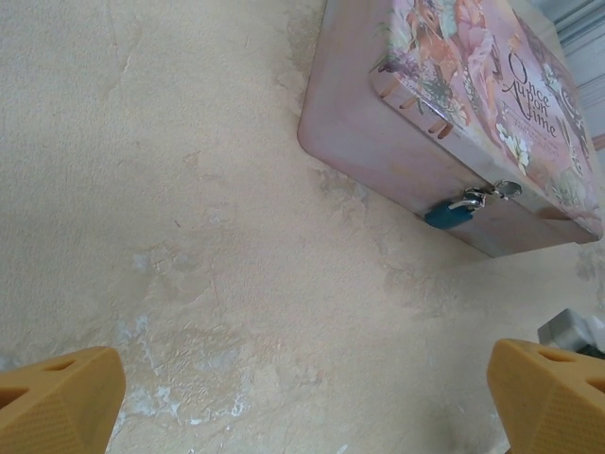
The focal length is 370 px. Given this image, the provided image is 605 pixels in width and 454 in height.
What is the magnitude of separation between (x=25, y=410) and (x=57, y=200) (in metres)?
0.123

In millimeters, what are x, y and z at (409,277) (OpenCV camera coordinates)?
(83, 38, 277)

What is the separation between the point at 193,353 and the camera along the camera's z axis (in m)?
0.178

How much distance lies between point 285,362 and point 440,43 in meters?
0.205

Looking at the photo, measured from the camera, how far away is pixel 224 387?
0.182 metres

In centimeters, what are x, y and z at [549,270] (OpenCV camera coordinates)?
(27.8, 4.9, 40.7)

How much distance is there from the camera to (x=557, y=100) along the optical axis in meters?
0.309

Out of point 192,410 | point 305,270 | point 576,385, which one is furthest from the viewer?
point 305,270

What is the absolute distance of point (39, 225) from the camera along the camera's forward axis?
0.512 ft

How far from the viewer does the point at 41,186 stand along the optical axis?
6.30 inches

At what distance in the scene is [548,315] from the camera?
0.379 metres

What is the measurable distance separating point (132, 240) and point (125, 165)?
0.038 meters

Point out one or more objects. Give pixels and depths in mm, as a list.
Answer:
- blue padlock [447, 214]: 267 mm
- pink tin [444, 104]: 199 mm
- desk [190, 235]: 192 mm

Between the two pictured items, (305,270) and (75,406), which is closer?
(75,406)

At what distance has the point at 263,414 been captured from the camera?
189 millimetres

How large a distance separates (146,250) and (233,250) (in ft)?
0.150

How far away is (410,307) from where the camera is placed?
0.270 meters

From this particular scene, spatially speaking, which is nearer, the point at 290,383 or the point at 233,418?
the point at 233,418
